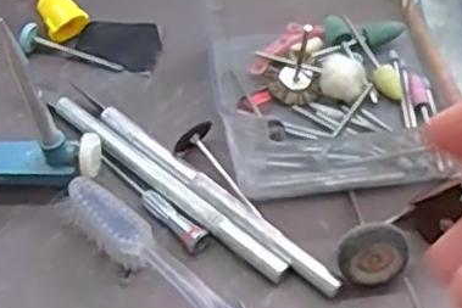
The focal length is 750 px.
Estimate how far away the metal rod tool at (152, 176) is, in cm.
28.4
